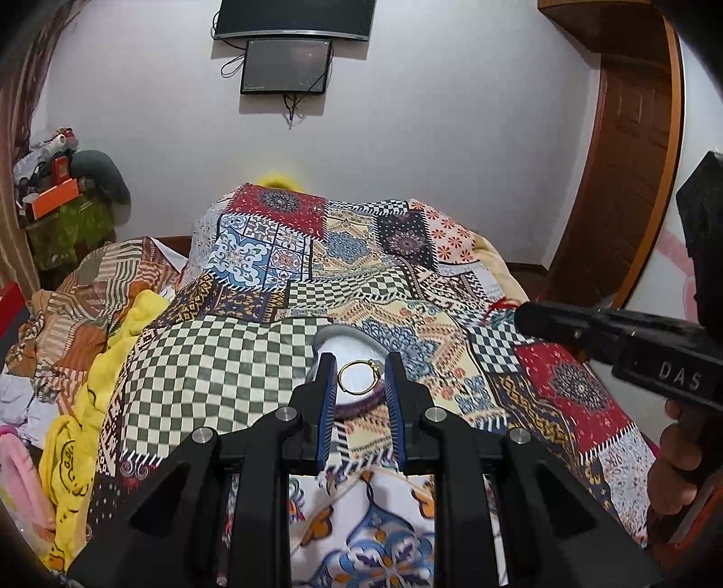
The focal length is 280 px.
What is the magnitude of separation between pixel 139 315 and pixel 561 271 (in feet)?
7.789

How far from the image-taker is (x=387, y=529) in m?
0.140

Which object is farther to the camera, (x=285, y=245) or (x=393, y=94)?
(x=393, y=94)

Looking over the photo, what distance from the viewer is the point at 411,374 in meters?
0.295

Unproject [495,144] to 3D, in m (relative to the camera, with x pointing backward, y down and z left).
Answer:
(-1.351, -0.874, -0.793)

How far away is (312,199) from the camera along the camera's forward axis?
71.7 centimetres

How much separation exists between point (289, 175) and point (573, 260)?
1.982m

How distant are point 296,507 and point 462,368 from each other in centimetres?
22.4

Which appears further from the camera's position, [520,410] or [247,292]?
[247,292]

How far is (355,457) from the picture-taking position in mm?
214

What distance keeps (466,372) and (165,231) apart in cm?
162.2

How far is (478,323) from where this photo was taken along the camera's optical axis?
1.220ft

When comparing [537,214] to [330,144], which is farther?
[537,214]

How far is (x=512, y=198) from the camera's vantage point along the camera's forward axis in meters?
1.590

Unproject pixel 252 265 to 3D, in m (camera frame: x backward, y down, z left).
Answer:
(-0.486, -0.048, 0.203)

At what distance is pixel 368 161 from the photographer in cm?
131.9

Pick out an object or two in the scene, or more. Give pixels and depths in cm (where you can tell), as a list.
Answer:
- heart-shaped purple box (344, 348): 30.0 cm
- wooden door (624, 158)
- red cord (499, 305)
- patchwork bedspread (384, 272): 48.3 cm
- thin gold ring (358, 378)

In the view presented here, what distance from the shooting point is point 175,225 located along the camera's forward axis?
4.123 ft
